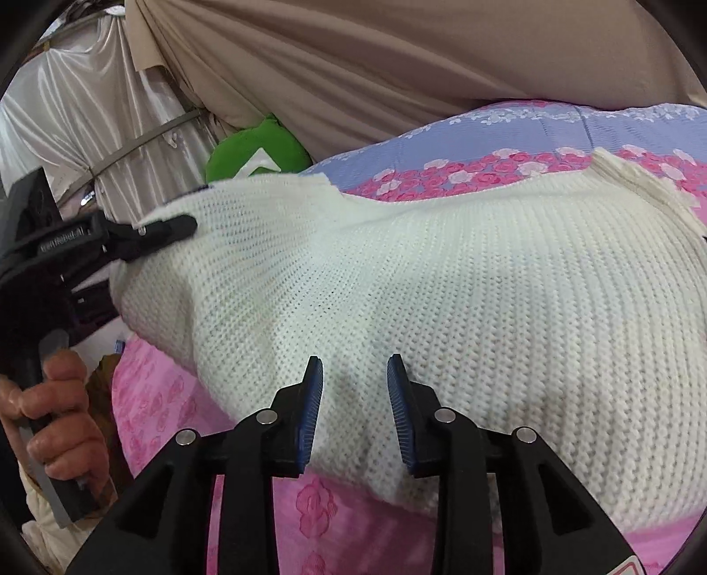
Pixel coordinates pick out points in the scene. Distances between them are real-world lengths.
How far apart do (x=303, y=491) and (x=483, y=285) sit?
0.485ft

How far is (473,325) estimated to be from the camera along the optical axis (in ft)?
0.38

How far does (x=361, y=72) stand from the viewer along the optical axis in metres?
0.46

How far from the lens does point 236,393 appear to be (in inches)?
5.05

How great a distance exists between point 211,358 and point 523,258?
177mm

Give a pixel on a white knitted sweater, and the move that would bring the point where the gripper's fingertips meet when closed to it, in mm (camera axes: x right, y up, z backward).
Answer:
(463,283), offset (56, 43, -6)

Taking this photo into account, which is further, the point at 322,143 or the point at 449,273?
the point at 322,143

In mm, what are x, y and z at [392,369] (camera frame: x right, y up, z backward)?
(15, -30, -107)

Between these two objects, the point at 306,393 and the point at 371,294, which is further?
the point at 371,294

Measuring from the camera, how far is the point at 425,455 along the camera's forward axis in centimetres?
6.4

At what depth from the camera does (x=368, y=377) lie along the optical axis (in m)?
0.12

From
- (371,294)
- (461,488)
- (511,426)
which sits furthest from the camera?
(371,294)

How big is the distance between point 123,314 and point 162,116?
35.47 inches

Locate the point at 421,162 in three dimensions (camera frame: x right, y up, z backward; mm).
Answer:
(99, 197, -360)

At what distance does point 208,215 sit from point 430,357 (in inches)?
6.11

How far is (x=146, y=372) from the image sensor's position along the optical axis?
35.3 cm

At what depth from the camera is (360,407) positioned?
0.388 ft

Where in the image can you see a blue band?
(509,132)

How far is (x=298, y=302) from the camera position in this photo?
168mm
